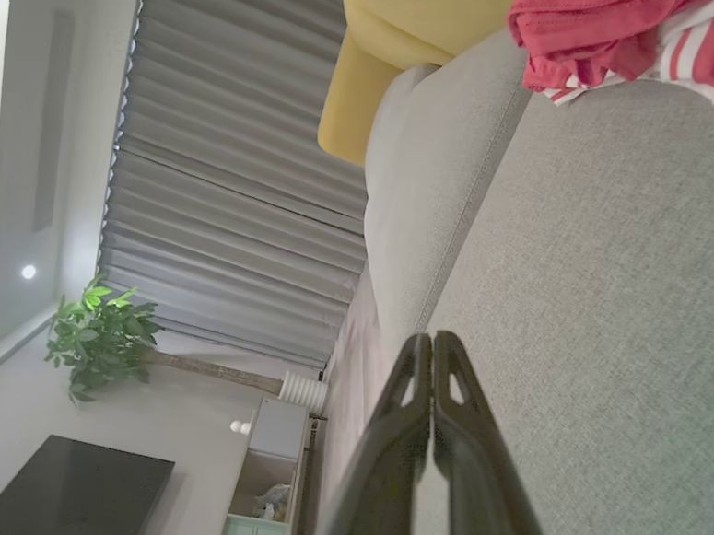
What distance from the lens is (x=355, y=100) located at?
106.73 inches

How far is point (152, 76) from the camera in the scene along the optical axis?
3.53m

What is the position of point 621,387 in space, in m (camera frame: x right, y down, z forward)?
(0.099, 0.044, 0.154)

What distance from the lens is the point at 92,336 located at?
322.4cm

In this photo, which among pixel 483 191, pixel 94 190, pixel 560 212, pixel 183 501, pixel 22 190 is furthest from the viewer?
pixel 94 190

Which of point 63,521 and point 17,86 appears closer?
point 63,521

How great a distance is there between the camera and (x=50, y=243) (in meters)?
3.68

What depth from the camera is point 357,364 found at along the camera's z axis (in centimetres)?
279.2

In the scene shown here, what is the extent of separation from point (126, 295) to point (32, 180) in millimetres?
927

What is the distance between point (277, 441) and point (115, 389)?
125.9 cm

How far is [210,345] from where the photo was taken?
418.9 cm

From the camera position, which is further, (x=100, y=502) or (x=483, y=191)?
(x=100, y=502)

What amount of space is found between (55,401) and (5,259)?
97.5cm

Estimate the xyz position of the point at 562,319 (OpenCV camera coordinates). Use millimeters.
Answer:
(97, 24, 202)

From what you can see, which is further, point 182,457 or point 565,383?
point 182,457

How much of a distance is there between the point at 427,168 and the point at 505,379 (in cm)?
53.9

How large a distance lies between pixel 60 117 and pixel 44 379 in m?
1.74

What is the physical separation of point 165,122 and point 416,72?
8.254 feet

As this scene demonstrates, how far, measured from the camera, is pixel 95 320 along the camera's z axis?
3.29 meters

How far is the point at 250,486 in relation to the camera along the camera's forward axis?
281.6 cm

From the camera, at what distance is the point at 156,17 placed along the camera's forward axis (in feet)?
11.15

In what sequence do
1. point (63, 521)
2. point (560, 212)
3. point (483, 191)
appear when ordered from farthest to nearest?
point (63, 521) > point (483, 191) > point (560, 212)

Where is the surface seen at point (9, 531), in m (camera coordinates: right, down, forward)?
(-1.602, 1.221, 2.176)
